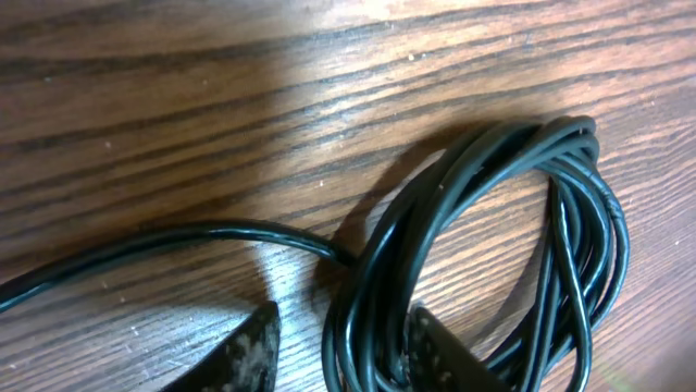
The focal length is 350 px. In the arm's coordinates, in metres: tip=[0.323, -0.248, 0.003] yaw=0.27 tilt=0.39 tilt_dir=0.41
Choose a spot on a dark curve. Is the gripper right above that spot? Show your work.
Dark curve: pixel (506, 148)
Going straight down, the gripper lands at: (345, 321)
Error right in the image ≈ 0.047 m
Error up in the image ≈ 0.043 m
Image right, in the arm's axes = (cos(yaw), sin(yaw)) = (cos(0.27), sin(0.27)) = (0.964, 0.267)
Image up, in the arm's axes = (-sin(yaw), cos(yaw)) = (-0.267, 0.964)
Move = error right × image right + error up × image up = 0.047 × (0.964, 0.267) + 0.043 × (-0.267, 0.964) = (0.034, 0.054) m
Goal = tip + move = (0.323, -0.248) + (0.034, 0.054) = (0.357, -0.194) m
Distance to move = √(0.034² + 0.054²) = 0.064 m
Lined up (within 0.02 m)? 0.064 ≥ 0.02, so no
